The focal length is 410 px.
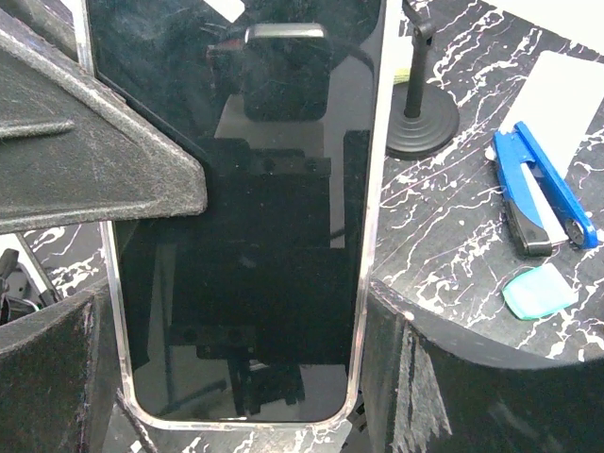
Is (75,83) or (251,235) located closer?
(75,83)

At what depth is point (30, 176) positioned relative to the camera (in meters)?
0.095

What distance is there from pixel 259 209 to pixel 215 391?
6.1 centimetres

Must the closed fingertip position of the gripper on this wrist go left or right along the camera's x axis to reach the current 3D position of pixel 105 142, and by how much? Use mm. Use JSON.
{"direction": "left", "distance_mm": 25}

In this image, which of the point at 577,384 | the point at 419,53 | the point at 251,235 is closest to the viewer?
the point at 577,384

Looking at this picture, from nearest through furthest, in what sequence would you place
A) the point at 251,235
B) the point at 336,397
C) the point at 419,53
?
the point at 251,235 < the point at 336,397 < the point at 419,53

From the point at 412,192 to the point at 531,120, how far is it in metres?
0.165

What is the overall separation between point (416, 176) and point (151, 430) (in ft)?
1.376

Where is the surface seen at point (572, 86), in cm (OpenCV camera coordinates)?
(32.1, -16.7, 51.8)

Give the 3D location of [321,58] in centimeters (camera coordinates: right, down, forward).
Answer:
(0.4, -3.9, 9.6)

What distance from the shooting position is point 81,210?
0.098m

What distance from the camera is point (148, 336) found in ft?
0.385

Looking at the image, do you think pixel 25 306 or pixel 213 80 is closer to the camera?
pixel 213 80

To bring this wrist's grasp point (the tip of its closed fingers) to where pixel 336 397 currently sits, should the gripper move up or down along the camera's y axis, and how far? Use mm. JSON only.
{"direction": "down", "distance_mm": 35}

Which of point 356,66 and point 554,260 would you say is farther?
point 554,260

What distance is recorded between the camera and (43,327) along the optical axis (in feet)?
0.275

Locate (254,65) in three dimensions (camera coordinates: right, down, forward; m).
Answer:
(-0.011, -0.038, 0.095)

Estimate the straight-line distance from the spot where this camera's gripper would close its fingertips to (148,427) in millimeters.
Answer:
378

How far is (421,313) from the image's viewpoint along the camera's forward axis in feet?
0.339

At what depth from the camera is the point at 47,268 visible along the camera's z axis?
52.7 cm

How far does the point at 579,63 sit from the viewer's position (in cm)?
52.5

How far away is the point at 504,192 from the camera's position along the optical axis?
46.7 centimetres

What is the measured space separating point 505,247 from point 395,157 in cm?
16.0

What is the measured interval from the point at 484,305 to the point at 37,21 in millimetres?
443

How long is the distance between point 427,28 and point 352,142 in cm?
35.5

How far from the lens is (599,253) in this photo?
44.3 centimetres

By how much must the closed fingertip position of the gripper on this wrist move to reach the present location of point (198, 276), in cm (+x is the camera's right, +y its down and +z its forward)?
(-0.7, -0.5, -3.6)
